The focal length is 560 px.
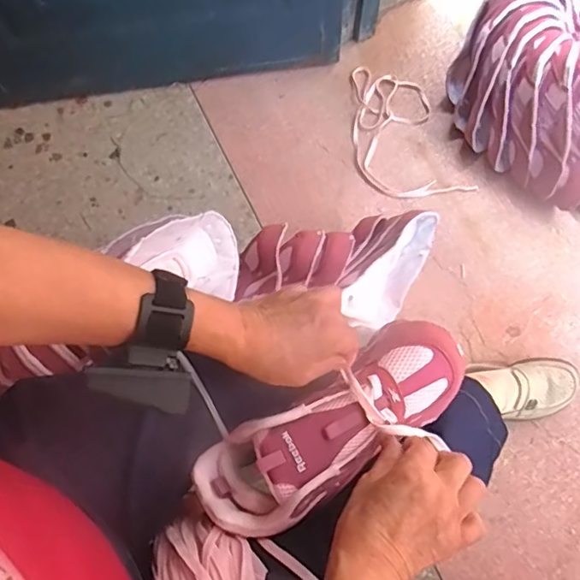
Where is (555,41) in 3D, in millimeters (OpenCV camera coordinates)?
(436, -408, 911)

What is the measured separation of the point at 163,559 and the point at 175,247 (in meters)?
0.36

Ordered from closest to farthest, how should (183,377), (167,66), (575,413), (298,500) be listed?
(183,377) → (298,500) → (575,413) → (167,66)

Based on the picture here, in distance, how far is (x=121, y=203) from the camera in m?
1.00

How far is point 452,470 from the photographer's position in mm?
408

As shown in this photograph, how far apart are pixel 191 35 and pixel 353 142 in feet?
1.11

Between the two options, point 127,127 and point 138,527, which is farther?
point 127,127

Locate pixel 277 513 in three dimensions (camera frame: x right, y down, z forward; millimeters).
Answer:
(-10, 186, 461)

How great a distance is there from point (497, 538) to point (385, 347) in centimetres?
53.4

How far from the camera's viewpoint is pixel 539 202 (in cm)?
101.2

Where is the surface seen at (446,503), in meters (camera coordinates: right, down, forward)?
(0.110, 0.151, 0.392)

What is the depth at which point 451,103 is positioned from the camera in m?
1.06

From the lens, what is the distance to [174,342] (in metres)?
0.36

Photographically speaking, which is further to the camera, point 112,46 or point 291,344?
point 112,46

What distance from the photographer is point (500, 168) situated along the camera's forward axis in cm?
100.5

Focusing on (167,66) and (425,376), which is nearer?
(425,376)

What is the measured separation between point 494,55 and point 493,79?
0.04 meters

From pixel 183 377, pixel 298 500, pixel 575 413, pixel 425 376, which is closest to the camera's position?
pixel 183 377

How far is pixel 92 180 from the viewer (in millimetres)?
1006

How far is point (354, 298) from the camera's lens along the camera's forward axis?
850 millimetres

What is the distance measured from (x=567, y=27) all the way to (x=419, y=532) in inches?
35.42

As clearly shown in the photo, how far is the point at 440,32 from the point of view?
3.706 feet

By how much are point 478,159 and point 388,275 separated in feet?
1.12
